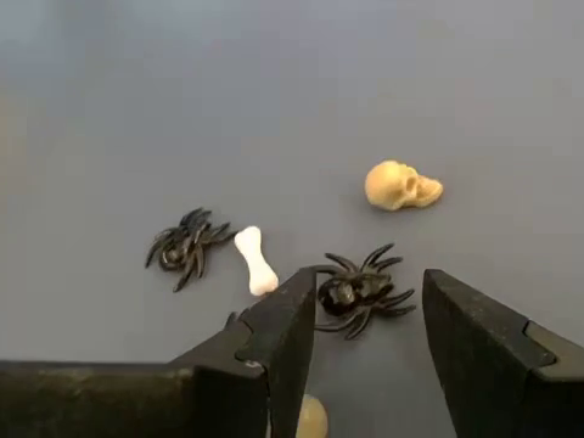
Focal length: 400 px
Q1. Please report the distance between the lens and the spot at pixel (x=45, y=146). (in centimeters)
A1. 20.5 cm

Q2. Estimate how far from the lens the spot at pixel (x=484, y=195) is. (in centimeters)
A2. 12.8 cm

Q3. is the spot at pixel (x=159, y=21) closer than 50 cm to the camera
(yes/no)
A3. Yes

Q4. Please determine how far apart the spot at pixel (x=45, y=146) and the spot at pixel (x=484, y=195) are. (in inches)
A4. 8.1 in

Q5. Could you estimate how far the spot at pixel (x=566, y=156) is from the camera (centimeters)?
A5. 12.9 cm

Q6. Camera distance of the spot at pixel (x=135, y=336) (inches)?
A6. 5.1 in

